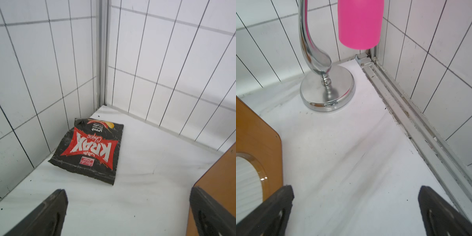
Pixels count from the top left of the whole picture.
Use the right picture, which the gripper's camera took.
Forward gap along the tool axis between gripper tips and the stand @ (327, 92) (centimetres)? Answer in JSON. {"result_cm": 26.5}
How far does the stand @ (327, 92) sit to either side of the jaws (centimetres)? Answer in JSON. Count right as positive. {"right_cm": -7.7}
